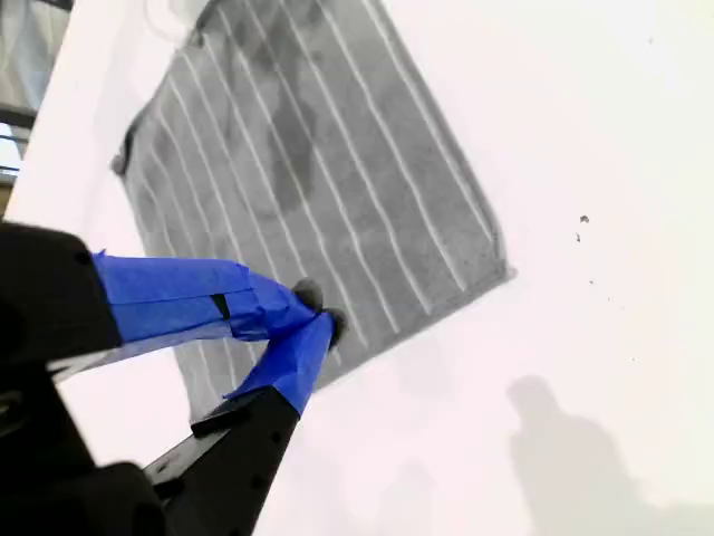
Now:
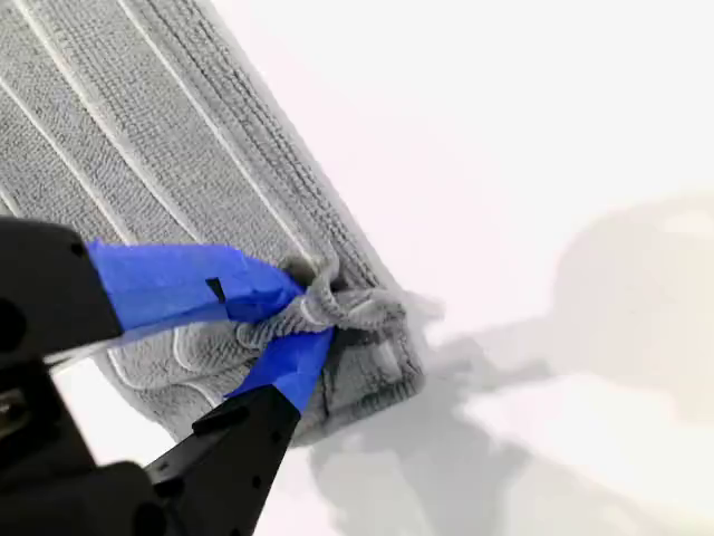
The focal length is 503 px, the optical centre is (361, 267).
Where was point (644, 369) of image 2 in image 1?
[447, 426]
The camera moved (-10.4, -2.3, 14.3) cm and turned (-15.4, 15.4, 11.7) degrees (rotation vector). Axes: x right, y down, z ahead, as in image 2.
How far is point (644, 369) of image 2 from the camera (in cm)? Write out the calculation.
In image 1: (447, 426)
Lens distortion: small
Without the rotation = (447, 426) rotated by (15.4, -15.4, -11.7) degrees = (325, 279)
Shift in x = 325 − 644 = -319 px
Pixels from centre = 325 − 361 = -36 px
Depth = (focal length × move right − pixels from centre × move ahead) / shift = (503 × (-10.4) − (-36) × 14.3) / (-319) = (-5231.2 − (-514.8)) / (-319) = -4716.4 / (-319) = 14.8 cm
